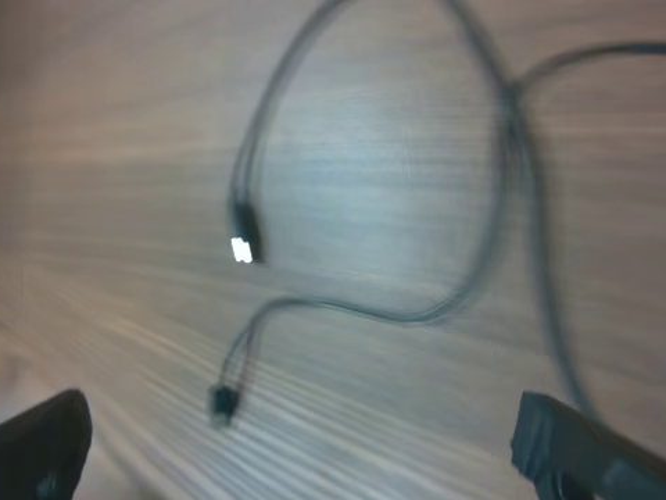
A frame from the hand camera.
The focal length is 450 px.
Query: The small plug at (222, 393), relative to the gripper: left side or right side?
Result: Left.
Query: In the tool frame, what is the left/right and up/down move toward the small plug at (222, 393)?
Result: 2.2 inches to the left and 5.3 inches down.
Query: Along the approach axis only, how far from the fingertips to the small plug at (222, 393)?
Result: 6.1 inches.
